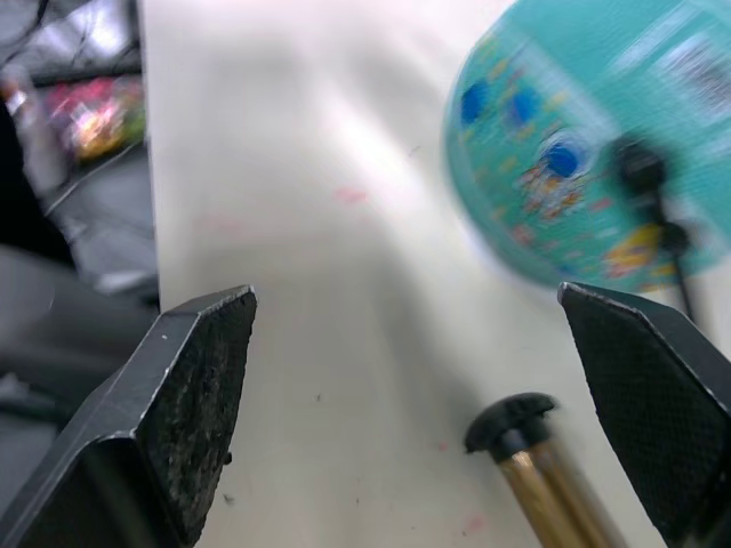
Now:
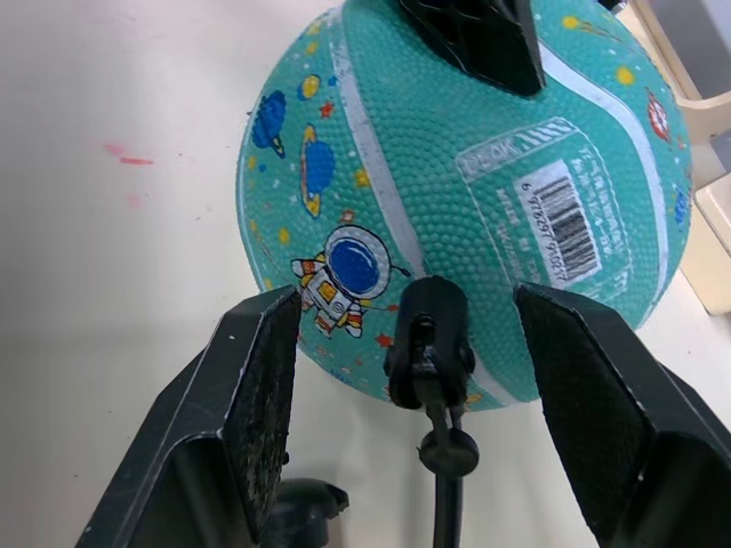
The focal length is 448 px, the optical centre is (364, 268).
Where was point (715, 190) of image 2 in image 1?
out of view
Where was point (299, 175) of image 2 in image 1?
[510, 120]
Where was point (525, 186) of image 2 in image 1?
[675, 66]
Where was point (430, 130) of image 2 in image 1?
[592, 60]
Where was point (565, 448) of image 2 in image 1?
on the gripper
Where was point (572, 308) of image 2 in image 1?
on the gripper
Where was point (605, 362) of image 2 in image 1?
on the gripper
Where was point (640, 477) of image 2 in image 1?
on the gripper
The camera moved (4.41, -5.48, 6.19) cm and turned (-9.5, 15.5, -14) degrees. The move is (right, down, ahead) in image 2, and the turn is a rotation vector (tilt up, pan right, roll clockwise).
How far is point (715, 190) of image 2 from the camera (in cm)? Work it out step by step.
In image 1: out of view, so can't triangulate
Depth ~ 41.4 cm
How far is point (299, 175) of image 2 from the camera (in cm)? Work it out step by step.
In image 1: (510, 120)
Lens distortion: small
Without the rotation = (510, 120) rotated by (9.5, -15.5, 14) degrees = (430, 71)
Shift in x = 430 - 299 = 131 px
Pixels from centre = 430 - 364 = 66 px
Depth = (focal length * move right - pixels from centre * move ahead) / shift = (448 * 4.41 - 66 * 6.19) / 131 = (1975.68 - 408.54) / 131 = 1567.14 / 131 = 12.0 cm
